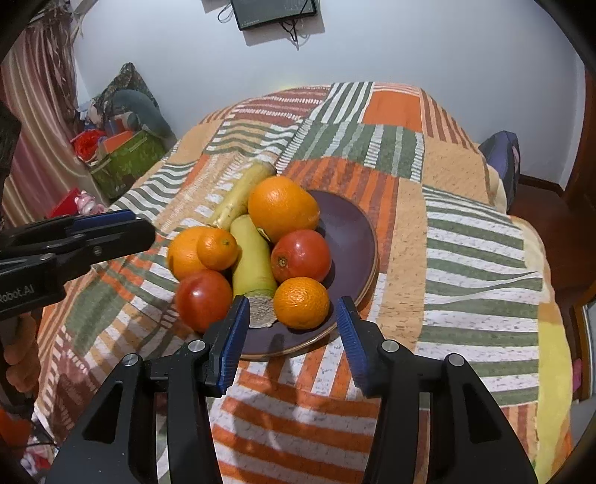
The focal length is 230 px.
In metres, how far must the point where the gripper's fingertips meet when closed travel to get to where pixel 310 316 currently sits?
0.02

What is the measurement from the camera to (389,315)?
149mm

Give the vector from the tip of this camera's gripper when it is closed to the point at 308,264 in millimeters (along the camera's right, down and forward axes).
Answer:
(11, -25, 32)

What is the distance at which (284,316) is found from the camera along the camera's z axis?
0.475 ft

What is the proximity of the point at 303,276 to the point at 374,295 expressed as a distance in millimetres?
58

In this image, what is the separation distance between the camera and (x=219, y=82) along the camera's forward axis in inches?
40.78

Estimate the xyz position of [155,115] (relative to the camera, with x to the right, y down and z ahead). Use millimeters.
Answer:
(-894, -866, 1141)

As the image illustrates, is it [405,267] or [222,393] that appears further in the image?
[405,267]

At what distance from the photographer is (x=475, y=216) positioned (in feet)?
0.62

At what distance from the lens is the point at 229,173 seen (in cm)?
36.5

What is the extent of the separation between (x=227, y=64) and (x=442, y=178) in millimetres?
1271

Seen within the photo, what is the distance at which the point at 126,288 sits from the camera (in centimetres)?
24.5

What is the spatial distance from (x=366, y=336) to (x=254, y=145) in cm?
39.3

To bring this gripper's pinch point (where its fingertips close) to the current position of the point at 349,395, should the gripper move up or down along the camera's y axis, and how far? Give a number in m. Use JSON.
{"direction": "down", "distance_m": 0.063}

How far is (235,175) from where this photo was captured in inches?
12.56

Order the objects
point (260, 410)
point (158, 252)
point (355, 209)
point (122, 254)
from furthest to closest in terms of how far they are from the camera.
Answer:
1. point (158, 252)
2. point (355, 209)
3. point (260, 410)
4. point (122, 254)

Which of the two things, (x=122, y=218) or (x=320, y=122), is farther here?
(x=320, y=122)

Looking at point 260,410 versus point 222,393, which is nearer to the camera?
point 222,393

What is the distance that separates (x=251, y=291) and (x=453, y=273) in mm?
168

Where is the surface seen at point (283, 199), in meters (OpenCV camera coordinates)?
(-0.006, -0.039, 0.187)

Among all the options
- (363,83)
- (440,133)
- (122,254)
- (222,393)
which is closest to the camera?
(222,393)

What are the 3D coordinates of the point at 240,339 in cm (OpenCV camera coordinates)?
(-2.2, 3.9, 9.2)

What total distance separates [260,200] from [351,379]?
158 millimetres

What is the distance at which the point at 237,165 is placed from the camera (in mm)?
374

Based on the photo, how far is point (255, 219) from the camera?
20.1 centimetres

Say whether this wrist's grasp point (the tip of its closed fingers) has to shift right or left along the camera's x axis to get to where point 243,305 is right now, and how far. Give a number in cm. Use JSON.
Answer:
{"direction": "left", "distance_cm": 2.4}

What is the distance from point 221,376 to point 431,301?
15.6 centimetres
